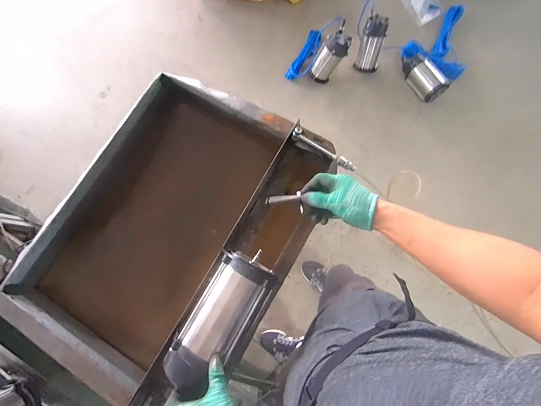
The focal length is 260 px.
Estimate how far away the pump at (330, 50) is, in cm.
146.5
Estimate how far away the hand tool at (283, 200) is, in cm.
50.7
